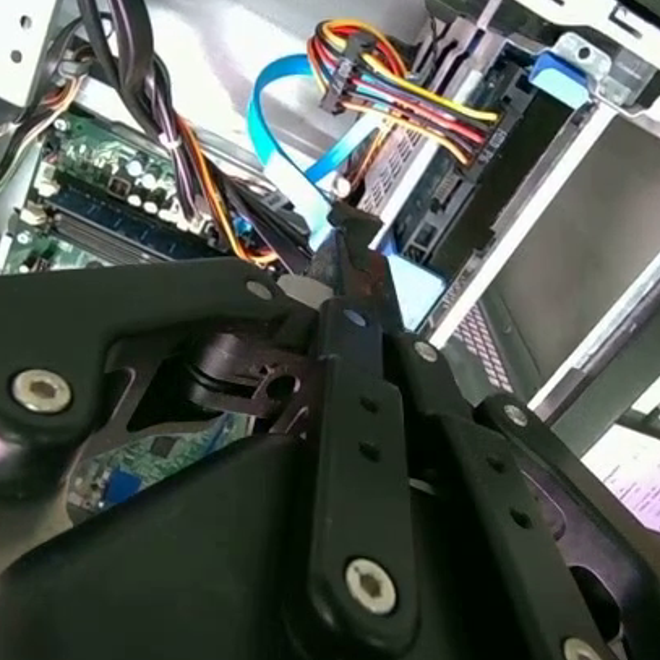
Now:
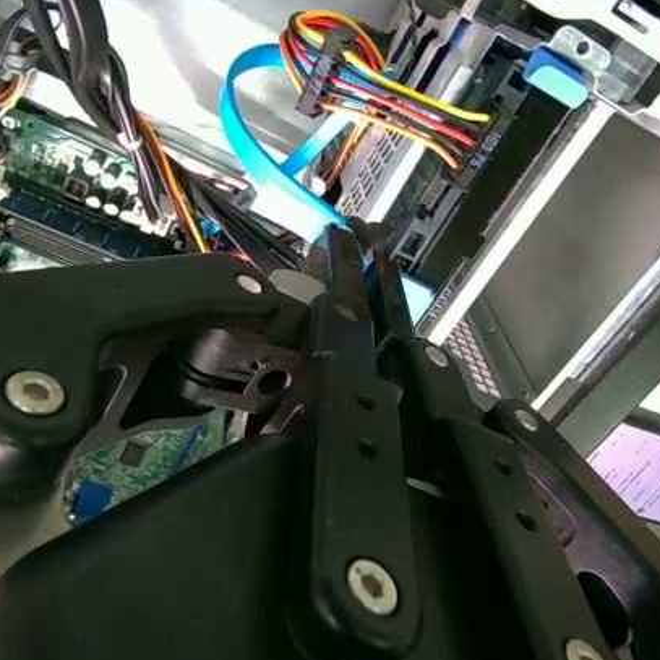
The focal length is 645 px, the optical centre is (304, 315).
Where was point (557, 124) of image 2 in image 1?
[562, 123]
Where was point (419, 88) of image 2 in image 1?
[437, 92]
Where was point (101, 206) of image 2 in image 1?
[141, 204]
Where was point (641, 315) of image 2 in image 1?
[642, 308]
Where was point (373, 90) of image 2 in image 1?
[392, 91]
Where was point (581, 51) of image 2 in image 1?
[582, 55]
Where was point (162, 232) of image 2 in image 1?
[197, 230]
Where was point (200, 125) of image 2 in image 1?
[236, 131]
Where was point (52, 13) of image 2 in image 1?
[105, 23]
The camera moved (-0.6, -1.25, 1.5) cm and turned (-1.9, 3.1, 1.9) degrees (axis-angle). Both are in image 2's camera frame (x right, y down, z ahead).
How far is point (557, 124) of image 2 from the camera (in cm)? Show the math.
Same point in image 1: (562, 123)
Lens distortion: small
Without the rotation = (562, 123) rotated by (1.9, -3.1, -1.9) degrees = (518, 96)
Disparity in x = 518 − 557 = -39 px
Pixels from centre = 518 − 304 = 214 px
Depth = (focal length × move right − pixels from centre × move ahead) ÷ disparity = (645 × (-0.6) − 214 × 1.5) ÷ (-39) = (-387 − 321) ÷ (-39) = -708 ÷ (-39) = 18.2 cm
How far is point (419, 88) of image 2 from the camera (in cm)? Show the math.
Same point in image 1: (437, 92)
Lens distortion: small
Without the rotation = (437, 92) rotated by (1.9, -3.1, -1.9) degrees = (395, 66)
Disparity in x = 395 − 419 = -24 px
Pixels from centre = 395 − 304 = 91 px
Depth = (focal length × move right − pixels from centre × move ahead) ÷ disparity = (645 × (-0.6) − 91 × 1.5) ÷ (-24) = (-387 − 136.5) ÷ (-24) = -523.5 ÷ (-24) = 21.8 cm
